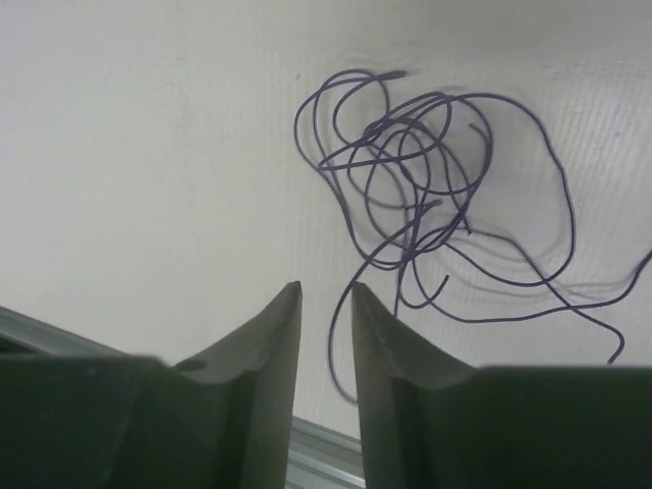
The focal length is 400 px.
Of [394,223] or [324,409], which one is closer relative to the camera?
[394,223]

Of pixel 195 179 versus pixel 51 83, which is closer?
pixel 195 179

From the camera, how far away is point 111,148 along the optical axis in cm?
30.8

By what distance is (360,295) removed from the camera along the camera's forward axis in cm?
12.5

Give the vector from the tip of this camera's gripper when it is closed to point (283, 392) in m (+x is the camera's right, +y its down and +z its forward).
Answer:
(-0.009, 0.018, -0.050)

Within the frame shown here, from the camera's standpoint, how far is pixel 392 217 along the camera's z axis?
23.6cm

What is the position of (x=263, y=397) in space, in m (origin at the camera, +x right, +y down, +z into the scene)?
(-0.011, 0.026, 0.069)

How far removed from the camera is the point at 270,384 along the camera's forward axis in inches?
3.01

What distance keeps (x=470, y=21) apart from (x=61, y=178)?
1.118 feet

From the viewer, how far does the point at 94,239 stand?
35.3 cm

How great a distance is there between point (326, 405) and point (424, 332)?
0.11 metres

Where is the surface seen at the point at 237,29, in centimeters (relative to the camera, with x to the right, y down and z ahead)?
(-5.3, -13.2, 23.5)

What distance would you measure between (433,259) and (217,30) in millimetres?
191

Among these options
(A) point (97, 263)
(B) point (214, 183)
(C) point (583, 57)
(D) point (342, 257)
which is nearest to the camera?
(C) point (583, 57)

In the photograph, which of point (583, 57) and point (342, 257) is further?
point (342, 257)

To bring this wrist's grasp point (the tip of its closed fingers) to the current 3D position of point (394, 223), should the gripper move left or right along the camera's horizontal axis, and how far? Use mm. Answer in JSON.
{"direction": "right", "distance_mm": 42}

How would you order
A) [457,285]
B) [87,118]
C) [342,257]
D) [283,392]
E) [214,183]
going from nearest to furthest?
[283,392] → [457,285] → [342,257] → [214,183] → [87,118]

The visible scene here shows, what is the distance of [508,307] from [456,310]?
1.14 inches

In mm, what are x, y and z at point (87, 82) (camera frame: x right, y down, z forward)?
(-180, -126, 295)

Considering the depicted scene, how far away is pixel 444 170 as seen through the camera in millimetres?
215

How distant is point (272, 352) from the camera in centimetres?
8.3

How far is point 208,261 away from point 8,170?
23.2cm

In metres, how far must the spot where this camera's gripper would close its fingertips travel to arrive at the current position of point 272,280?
0.14

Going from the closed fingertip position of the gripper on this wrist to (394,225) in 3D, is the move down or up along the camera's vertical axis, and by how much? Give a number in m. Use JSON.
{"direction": "up", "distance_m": 0.032}

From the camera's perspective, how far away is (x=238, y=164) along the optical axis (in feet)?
0.87

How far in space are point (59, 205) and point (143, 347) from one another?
0.15 meters

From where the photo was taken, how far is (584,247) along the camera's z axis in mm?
200
